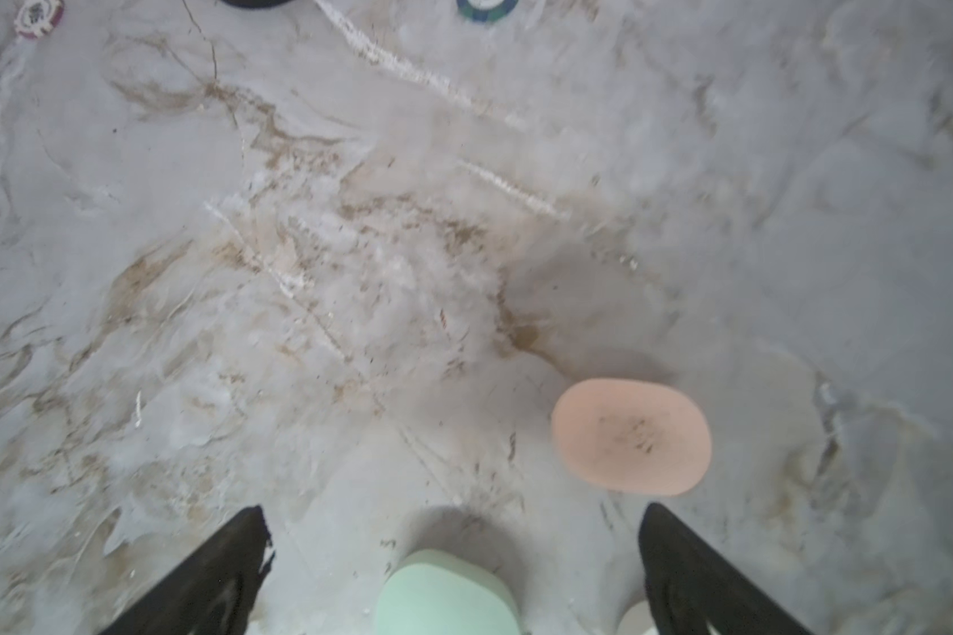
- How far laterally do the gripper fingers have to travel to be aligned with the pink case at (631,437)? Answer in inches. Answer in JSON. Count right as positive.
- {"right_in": 2.8}
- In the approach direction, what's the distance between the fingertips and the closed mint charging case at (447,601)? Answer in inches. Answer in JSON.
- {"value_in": 1.0}
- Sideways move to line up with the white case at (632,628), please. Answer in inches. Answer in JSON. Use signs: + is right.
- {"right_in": 2.8}
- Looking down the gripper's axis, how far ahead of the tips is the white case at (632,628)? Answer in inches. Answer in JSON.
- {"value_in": 0.6}
